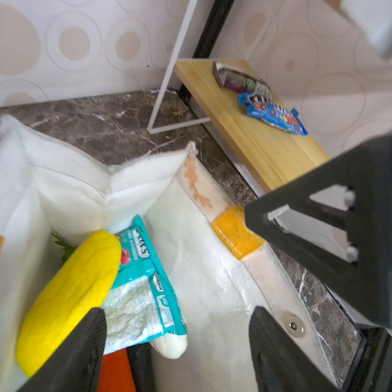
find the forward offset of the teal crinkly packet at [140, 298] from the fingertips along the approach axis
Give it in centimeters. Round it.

10 centimeters.

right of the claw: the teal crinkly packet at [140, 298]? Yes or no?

No.

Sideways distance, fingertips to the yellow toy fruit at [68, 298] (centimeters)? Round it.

Left 9 centimeters.

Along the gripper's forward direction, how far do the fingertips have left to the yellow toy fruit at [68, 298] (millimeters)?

72 millimeters.

